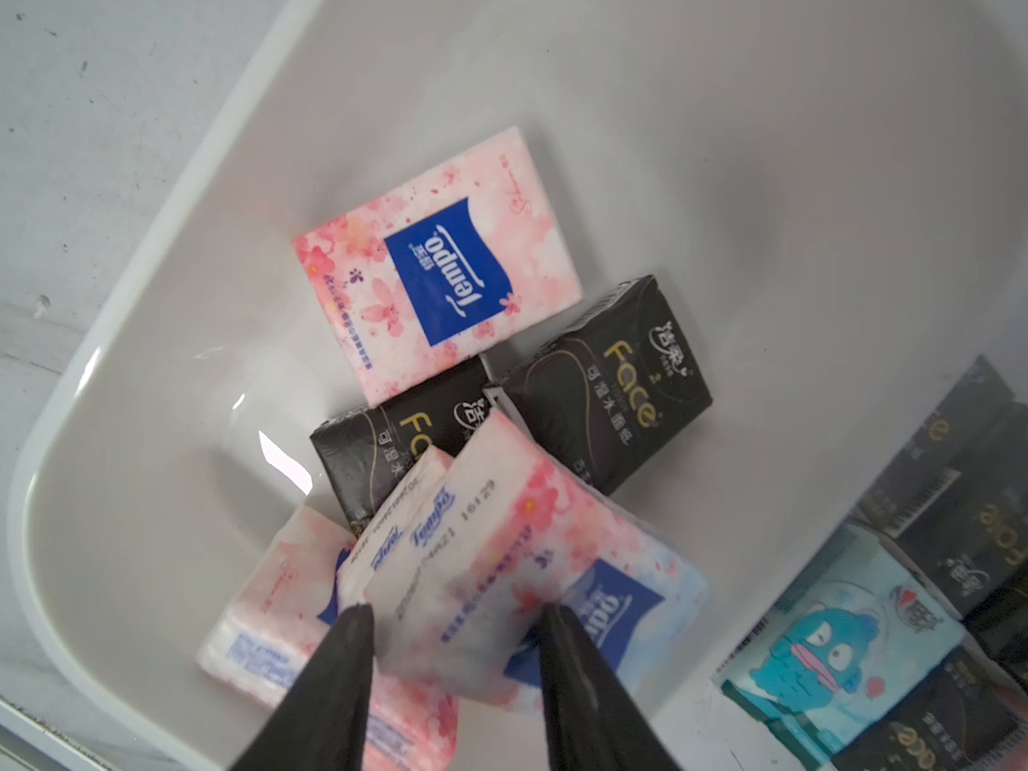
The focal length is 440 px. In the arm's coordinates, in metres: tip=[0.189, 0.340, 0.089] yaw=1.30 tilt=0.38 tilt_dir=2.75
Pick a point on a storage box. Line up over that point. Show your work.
Storage box: pixel (140, 370)
Going straight down, the gripper lands at: (461, 631)
Gap right in the picture ~ -0.082 m
Gap up in the picture ~ 0.051 m
Picture right, in the arm's axes = (cos(yaw), sin(yaw)) = (cos(1.30), sin(1.30)) = (0.267, 0.964)
Picture up, in the arm's axes = (-sin(yaw), cos(yaw)) = (-0.964, 0.267)
Move = gap right * picture right + gap up * picture up = -0.082 * (0.267, 0.964) + 0.051 * (-0.964, 0.267) = (-0.071, -0.065) m
New position = tip + move = (0.189, 0.340) + (-0.071, -0.065) = (0.118, 0.275) m
Length of the move = sqrt((-0.071)**2 + (-0.065)**2) = 0.096 m
Lined up to begin with (within 0.02 m)? 0.096 >= 0.02, so no
